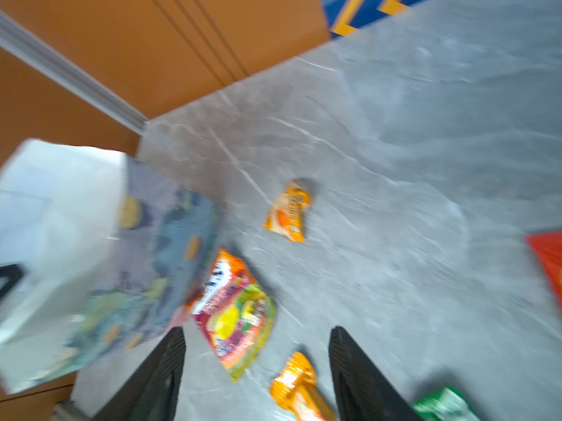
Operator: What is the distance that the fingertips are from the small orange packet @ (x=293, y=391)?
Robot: about 26.5 cm
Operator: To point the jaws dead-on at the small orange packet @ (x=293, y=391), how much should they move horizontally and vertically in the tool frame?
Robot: 4.5 cm to the right / 23.8 cm down
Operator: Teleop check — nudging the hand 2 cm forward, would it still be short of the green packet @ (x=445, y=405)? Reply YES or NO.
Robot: YES
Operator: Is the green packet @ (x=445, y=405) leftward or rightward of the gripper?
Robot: right
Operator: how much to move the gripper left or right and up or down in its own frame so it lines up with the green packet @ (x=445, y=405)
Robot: 17.5 cm to the right / 16.5 cm down
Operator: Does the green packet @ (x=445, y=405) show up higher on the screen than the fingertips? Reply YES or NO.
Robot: NO
